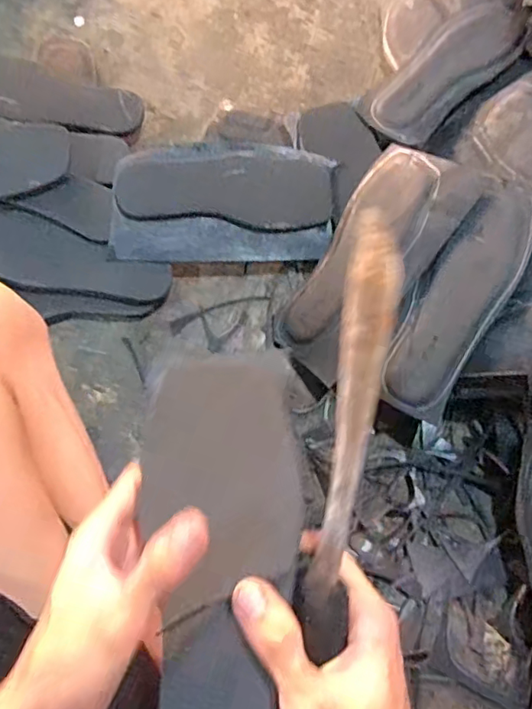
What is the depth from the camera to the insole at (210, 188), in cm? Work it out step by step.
Edges: (114, 178), (333, 194)
Real size across the view ~ 26.7 cm
Size in the image = sqrt((333 - 114)**2 + (194 - 178)**2) = 220 px
Focal length ~ 540 px
Depth = focal length * real size / size in the image = 540 * 26.7 / 220 = 65.5 cm
